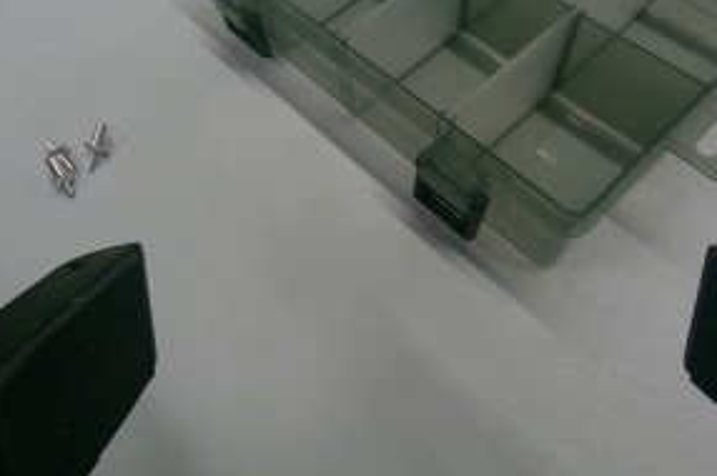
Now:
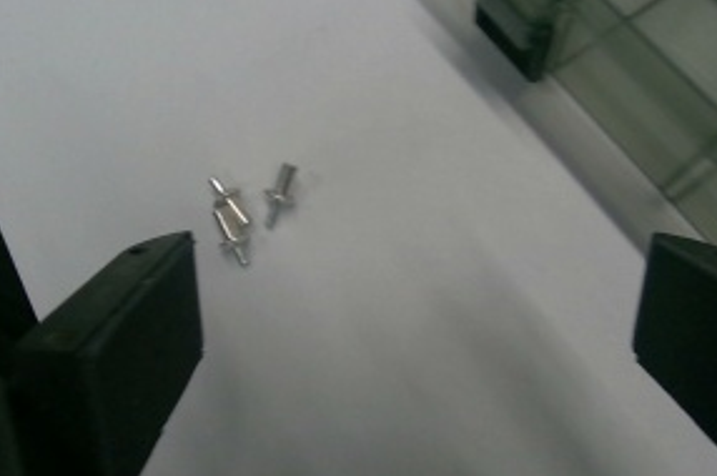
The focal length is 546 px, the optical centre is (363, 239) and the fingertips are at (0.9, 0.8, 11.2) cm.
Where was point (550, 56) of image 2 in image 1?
[268, 37]
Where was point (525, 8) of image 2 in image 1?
[236, 4]
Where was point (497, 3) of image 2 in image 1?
[224, 7]
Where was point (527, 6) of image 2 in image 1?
[237, 2]
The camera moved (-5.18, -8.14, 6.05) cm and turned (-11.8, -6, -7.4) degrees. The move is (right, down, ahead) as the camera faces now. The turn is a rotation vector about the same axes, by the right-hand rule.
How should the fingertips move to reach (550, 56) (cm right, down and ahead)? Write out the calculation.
In image 1: (268, 37)
Lens distortion: small
Corrected for the turn = (268, 37) rotated by (11.8, 6, 7.4) degrees = (356, -108)
Disparity in x = 356 - 550 = -194 px
Pixels from centre = 356 - 363 = -7 px
Depth = (focal length * move right - pixels from centre * move ahead) / disparity = (546 * (-5.18) - (-7) * 6.05) / (-194) = (-2828.28 - (-42.35)) / (-194) = -2785.93 / (-194) = 14.4 cm
Right of the camera = (x - centre x) * depth / focal length = (550 - 363) * 14.4 / 546 = 4.9 cm
Down from the camera = (y - centre y) * depth / focal length = (56 - 239) * 14.4 / 546 = -4.8 cm
From the fingertips = (right, down, depth) - fingertips = (4.9, -4.8, 14.4) - (0.9, 0.8, 11.2) = (4.0, -5.6, 3.2) cm
Is that point where the fingertips would close? no
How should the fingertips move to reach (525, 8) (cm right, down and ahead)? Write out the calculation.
In image 1: (236, 4)
Lens distortion: small
Corrected for the turn = (236, 4) rotated by (11.8, 6, 7.4) degrees = (325, -152)
Disparity in x = 325 - 525 = -200 px
Pixels from centre = 325 - 363 = -38 px
Depth = (focal length * move right - pixels from centre * move ahead) / disparity = (546 * (-5.18) - (-38) * 6.05) / (-200) = (-2828.28 - (-229.9)) / (-200) = -2598.38 / (-200) = 13.0 cm
Right of the camera = (x - centre x) * depth / focal length = (525 - 363) * 13.0 / 546 = 3.9 cm
Down from the camera = (y - centre y) * depth / focal length = (8 - 239) * 13.0 / 546 = -5.5 cm
From the fingertips = (right, down, depth) - fingertips = (3.9, -5.5, 13.0) - (0.9, 0.8, 11.2) = (3.0, -6.3, 1.8) cm
Is that point where the fingertips would close? no
